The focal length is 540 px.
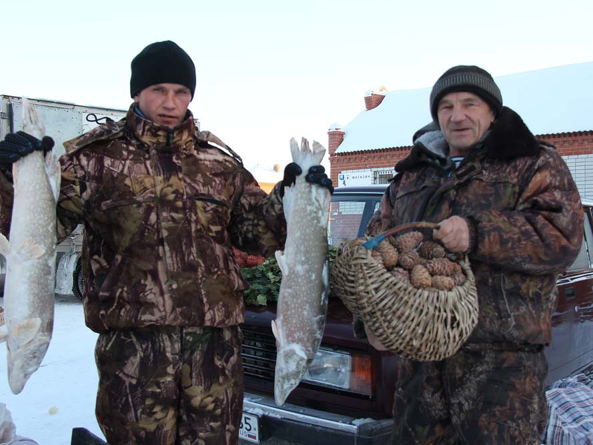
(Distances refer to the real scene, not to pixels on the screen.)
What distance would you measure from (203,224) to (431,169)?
113 cm

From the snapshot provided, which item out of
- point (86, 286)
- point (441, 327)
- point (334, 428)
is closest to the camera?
point (441, 327)

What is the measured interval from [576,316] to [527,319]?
236cm

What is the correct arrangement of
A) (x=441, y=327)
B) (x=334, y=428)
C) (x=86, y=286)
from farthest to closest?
(x=334, y=428) > (x=86, y=286) > (x=441, y=327)

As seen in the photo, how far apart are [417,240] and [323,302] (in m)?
0.52

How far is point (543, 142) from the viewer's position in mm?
2381

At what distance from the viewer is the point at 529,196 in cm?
226

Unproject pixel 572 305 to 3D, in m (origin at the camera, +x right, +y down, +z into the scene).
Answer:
(2.15, 0.65, 4.13)

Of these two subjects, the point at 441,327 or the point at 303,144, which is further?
the point at 303,144

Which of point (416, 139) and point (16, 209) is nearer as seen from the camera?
point (16, 209)

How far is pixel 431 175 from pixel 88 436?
77.2 inches

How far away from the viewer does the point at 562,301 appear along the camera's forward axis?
3974mm

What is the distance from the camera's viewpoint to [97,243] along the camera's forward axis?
2361 mm

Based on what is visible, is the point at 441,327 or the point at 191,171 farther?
the point at 191,171

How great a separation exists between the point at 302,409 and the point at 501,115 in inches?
75.9

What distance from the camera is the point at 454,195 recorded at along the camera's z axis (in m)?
2.42

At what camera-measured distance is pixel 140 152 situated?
238cm

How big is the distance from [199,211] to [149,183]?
242mm

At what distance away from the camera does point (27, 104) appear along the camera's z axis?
2193mm

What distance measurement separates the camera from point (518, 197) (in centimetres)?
230

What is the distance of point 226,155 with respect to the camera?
102 inches

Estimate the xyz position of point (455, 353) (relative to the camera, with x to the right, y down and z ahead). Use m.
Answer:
(0.70, 0.57, 2.32)

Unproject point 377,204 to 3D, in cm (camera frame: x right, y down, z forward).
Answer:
(65, -15, 433)
